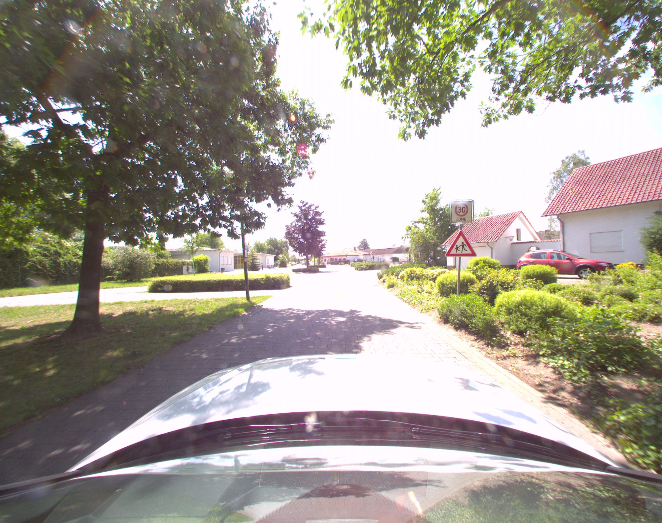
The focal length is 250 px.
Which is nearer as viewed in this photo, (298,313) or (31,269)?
(298,313)

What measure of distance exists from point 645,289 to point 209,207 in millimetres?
12091

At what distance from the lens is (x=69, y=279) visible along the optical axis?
1689cm

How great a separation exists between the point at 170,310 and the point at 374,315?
668cm

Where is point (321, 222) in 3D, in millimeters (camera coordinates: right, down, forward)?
(-2054, -5346, 35794)

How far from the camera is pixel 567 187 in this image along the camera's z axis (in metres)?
19.9

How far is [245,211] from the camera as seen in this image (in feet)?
28.3

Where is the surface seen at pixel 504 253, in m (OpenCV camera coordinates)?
(13.84, -0.54, 20.35)

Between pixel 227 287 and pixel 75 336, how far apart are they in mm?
8593

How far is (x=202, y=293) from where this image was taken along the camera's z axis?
12478mm

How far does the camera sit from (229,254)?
144ft

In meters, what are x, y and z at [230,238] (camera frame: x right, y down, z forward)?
(-3.45, -0.68, 8.15)

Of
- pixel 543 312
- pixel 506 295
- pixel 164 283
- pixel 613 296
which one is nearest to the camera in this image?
pixel 543 312

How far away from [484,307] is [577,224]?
18.5 m

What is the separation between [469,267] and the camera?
34.0ft

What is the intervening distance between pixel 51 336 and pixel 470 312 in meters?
8.40

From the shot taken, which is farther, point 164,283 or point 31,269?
point 31,269

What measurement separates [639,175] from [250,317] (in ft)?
84.2

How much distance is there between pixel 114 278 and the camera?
797 inches

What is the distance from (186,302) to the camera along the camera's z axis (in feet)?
31.2

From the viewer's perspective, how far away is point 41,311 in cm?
780

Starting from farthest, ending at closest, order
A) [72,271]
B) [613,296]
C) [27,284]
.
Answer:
[72,271]
[27,284]
[613,296]

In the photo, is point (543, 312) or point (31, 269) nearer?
point (543, 312)
